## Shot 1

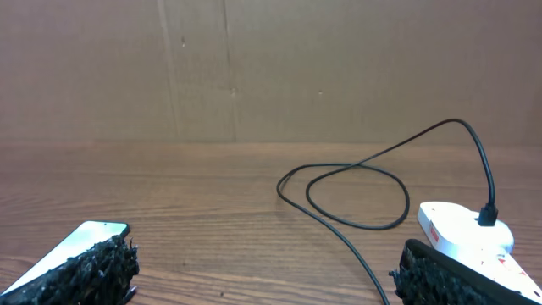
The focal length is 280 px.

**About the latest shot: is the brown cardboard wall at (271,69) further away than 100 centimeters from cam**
No

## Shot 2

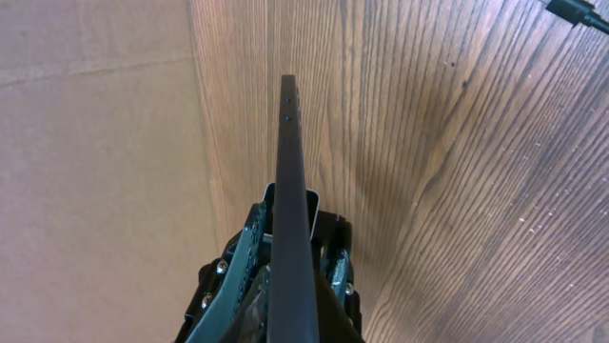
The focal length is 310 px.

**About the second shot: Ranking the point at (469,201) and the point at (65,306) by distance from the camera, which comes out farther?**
point at (65,306)

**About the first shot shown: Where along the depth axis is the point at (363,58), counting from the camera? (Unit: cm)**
53.6

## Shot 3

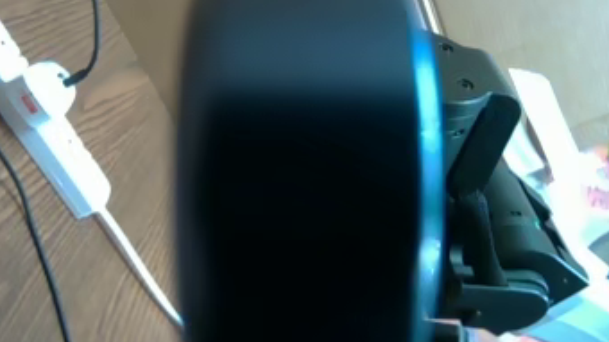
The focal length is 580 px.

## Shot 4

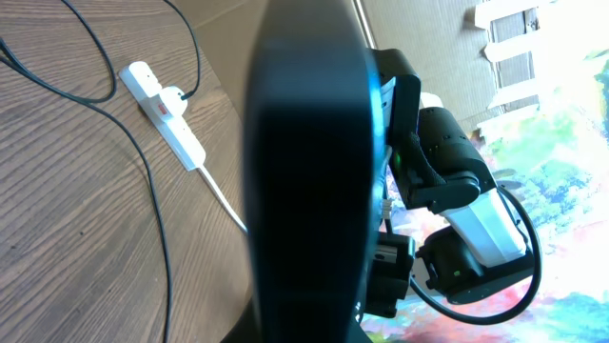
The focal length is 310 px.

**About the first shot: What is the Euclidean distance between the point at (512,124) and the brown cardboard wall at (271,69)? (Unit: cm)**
49.8

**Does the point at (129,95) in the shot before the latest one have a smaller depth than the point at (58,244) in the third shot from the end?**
No

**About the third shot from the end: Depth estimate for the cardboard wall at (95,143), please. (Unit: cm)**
40.8

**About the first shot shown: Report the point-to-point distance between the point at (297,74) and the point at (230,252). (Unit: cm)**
38.0

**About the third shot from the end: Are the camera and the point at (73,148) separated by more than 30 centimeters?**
Yes

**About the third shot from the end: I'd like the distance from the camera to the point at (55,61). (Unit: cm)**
34.1

